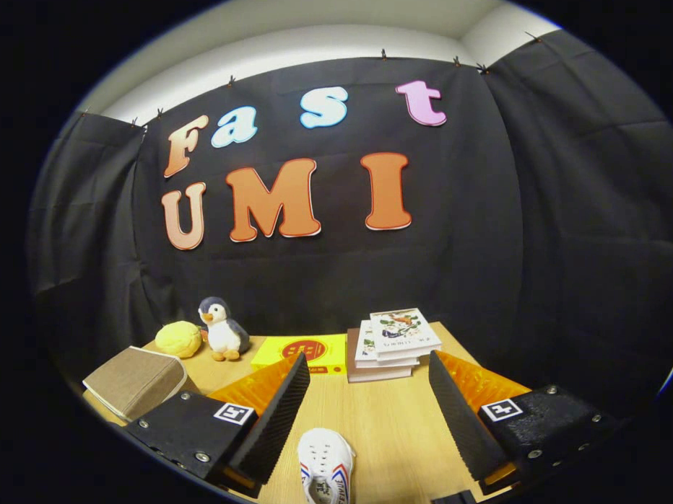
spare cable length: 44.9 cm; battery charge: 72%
Quick one: depth of the yellow box at pixel (309, 348)? Tell me briefly.
=> Somewhere near 57.2 cm.
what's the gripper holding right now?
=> the gripper isn't holding anything; its jaws are open.
Camera distance of the toy penguin at pixel (222, 329)? Tell me briefly.
=> Estimated at 61.5 cm.
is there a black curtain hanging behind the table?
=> yes, a black curtain hangs behind the table.
Tell me: point (411, 292) or the yellow ball at pixel (179, 339), which is nearer the camera? Answer in a sentence.
=> The yellow ball at pixel (179, 339) is closer to the camera.
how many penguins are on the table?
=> just one
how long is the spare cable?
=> the spare cable is 44.9 cm long.
Could you work out the distance between the toy penguin at pixel (222, 329) and the yellow ball at pixel (179, 339)? Tell me briefly.
=> They're about 16.7 cm apart.
